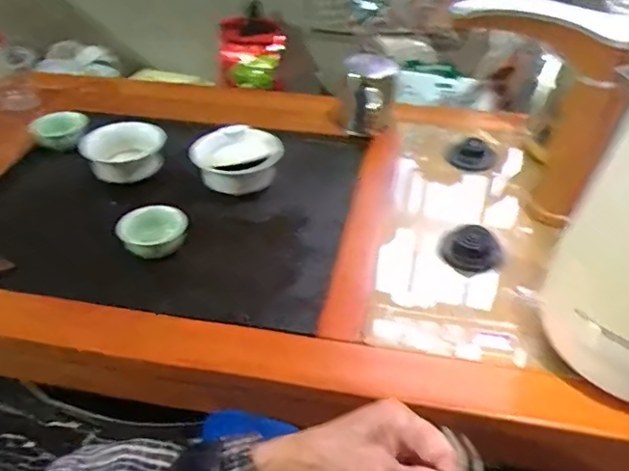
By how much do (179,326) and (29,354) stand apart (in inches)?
5.13

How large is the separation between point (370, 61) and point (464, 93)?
0.167 metres

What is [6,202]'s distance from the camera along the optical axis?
0.665m

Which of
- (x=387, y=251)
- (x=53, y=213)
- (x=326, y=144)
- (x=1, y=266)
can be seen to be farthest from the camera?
(x=387, y=251)

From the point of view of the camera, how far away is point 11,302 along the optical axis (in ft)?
1.677

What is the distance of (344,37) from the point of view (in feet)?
3.125

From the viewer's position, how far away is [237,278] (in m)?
0.590

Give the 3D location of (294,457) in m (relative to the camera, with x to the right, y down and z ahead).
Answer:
(-0.012, 0.128, 0.348)

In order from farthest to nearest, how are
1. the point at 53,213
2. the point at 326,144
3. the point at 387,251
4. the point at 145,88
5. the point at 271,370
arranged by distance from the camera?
the point at 387,251, the point at 145,88, the point at 326,144, the point at 53,213, the point at 271,370

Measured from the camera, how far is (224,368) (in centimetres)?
44.7

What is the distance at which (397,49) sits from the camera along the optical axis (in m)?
0.875

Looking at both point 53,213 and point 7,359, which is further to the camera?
point 53,213

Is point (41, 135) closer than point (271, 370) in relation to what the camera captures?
No

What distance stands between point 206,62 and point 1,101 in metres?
0.479

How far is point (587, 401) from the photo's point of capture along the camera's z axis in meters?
0.421

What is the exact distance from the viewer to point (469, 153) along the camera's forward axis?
668 mm

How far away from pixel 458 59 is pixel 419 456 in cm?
58.3

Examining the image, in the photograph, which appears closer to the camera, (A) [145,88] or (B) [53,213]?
(B) [53,213]

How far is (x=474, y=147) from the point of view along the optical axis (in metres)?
0.661

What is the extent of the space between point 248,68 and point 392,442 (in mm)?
714

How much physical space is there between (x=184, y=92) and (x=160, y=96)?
1.32 inches

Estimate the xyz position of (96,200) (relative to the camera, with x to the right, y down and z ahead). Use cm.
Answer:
(-23.9, -3.9, 66.0)

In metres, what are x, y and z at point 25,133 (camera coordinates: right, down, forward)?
(-0.350, -0.123, 0.729)
